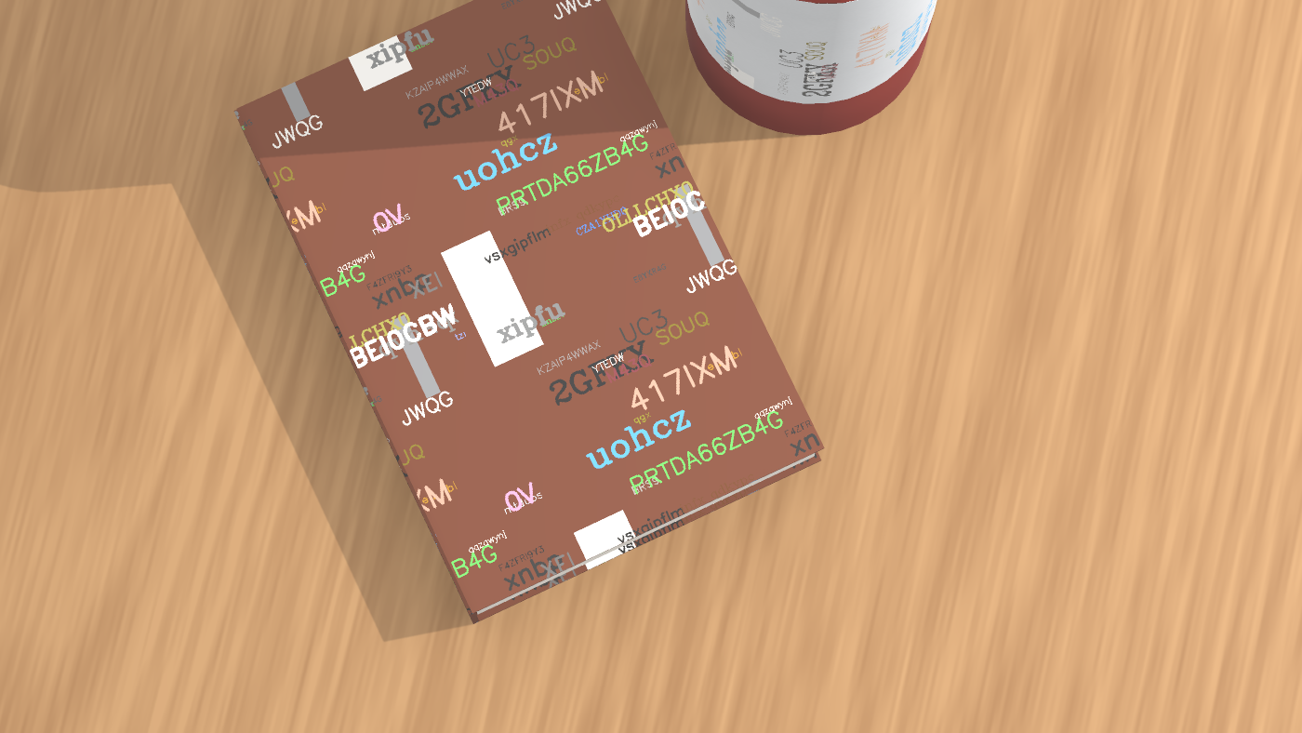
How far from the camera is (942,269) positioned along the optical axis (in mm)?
1202

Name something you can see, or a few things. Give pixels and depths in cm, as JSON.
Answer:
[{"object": "book", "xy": [528, 291], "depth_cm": 117.6}]

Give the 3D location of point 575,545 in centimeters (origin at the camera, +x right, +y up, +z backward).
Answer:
(-2.3, -5.3, -116.2)

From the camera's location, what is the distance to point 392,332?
1174mm

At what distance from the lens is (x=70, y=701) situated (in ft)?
3.867

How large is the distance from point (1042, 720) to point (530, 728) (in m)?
0.155

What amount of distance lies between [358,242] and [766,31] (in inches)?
6.10

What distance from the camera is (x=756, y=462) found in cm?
116.6

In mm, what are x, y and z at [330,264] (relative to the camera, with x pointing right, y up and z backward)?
(-97, 31, -1178)

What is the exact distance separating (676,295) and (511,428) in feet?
0.210

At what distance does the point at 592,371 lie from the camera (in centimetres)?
117.2

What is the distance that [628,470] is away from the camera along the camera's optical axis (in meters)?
1.166

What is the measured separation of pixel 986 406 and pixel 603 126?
0.145 m

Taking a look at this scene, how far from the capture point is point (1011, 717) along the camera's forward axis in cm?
117.7

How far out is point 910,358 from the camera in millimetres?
1197
